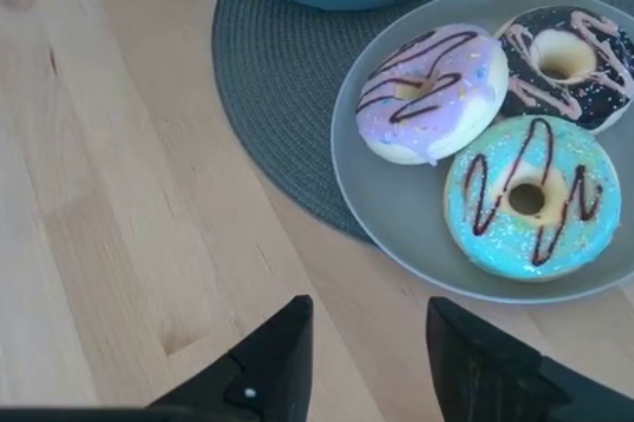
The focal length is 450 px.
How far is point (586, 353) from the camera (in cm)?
22.5
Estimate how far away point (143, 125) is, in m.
0.315
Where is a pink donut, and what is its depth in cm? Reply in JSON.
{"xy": [433, 92], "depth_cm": 22.3}
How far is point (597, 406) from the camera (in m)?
0.060
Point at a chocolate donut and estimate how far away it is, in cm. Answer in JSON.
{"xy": [572, 54], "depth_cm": 24.5}
